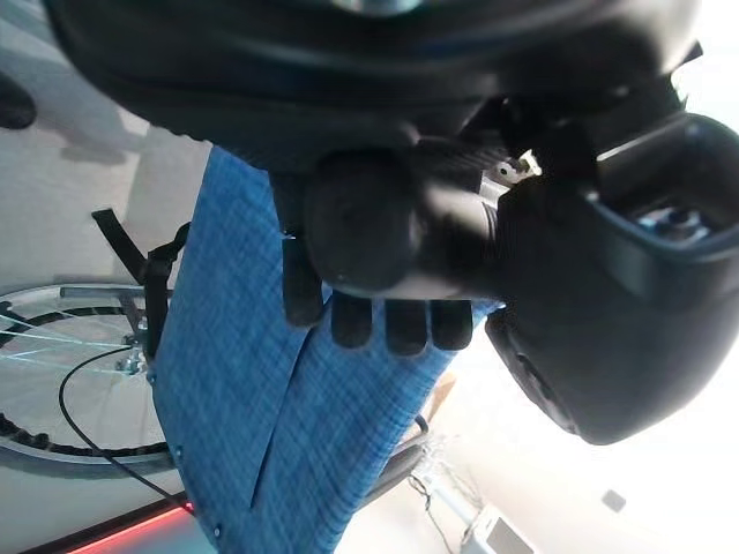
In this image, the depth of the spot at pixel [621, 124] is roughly 5.0 cm.
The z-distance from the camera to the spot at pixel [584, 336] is 6.4 cm.
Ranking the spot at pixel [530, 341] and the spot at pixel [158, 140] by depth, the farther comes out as the spot at pixel [158, 140].
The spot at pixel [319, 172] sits 7.0 cm from the camera.
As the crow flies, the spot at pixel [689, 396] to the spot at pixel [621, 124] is 4.7 cm.
